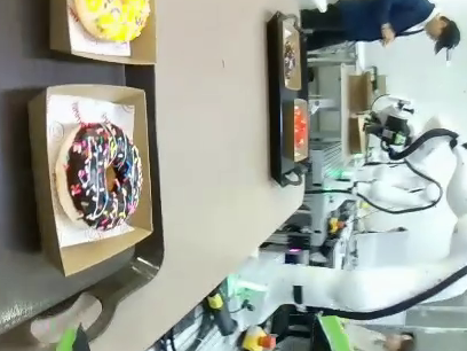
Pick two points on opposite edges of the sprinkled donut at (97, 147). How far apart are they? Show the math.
Real size ≈ 8.8 cm
Opposite edges: (99, 124), (99, 229)
Size in pixels = 229 - 124 = 105 px
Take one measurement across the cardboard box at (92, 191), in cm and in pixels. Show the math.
Real size ≈ 14.9 cm
Opposite edges: (85, 85), (98, 262)
Size in pixels = √((98 - 85)² + (262 - 85)²) = 177 px
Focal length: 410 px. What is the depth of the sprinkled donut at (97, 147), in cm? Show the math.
Distance from the camera = focal length × real size / size in pixels = 410 × 8.8 / 105 = 34.4 cm
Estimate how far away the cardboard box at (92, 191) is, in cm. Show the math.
Distance from the camera = focal length × real size / size in pixels = 410 × 14.9 / 177 = 34.5 cm
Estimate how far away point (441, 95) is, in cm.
408.7
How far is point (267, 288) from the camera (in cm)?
110.5
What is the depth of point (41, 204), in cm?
30.5
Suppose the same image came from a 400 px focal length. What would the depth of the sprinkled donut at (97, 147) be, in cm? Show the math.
Distance from the camera = focal length × real size / size in pixels = 400 × 8.8 / 105 = 33.5 cm
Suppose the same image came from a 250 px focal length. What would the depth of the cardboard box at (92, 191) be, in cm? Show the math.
Distance from the camera = focal length × real size / size in pixels = 250 × 14.9 / 177 = 21.0 cm
